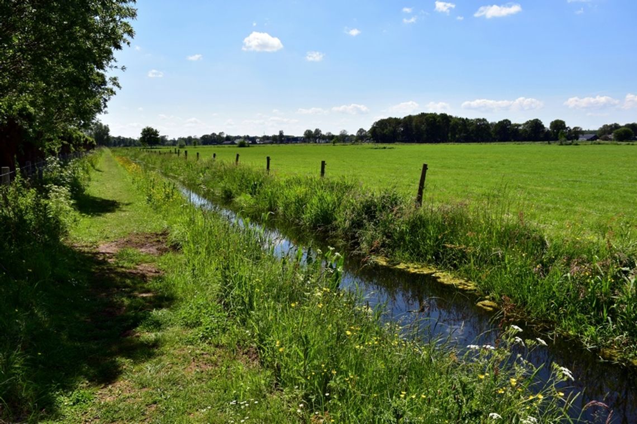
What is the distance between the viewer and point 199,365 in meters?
4.43

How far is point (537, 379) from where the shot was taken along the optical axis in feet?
16.3

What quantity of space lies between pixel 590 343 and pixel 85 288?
28.4ft

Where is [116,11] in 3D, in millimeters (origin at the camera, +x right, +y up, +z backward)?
(-5314, 5284, -9453)

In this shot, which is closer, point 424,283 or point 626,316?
point 626,316

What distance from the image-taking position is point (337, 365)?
3.97m

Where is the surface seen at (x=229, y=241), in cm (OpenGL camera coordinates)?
(-200, -66, -812)

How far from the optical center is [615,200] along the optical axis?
60.9 feet

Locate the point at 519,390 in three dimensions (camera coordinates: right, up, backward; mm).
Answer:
(1853, -1652, -3314)

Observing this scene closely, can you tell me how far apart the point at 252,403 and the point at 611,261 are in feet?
21.1

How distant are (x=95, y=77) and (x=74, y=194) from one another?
709 cm

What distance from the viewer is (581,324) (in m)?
6.04

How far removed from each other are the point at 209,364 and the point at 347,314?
1970mm

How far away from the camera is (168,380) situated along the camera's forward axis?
4094 mm

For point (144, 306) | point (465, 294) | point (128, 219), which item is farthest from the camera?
point (128, 219)

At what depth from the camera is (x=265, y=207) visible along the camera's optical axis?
1563 centimetres

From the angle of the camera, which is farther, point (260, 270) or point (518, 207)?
point (518, 207)

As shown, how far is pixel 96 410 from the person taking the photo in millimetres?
3572

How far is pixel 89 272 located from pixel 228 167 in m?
15.5

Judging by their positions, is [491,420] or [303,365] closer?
[491,420]

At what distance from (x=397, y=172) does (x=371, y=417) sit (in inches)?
1315

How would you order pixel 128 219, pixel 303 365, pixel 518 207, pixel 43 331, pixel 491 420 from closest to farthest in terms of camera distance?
pixel 491 420 < pixel 303 365 < pixel 43 331 < pixel 518 207 < pixel 128 219

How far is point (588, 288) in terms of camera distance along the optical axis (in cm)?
611
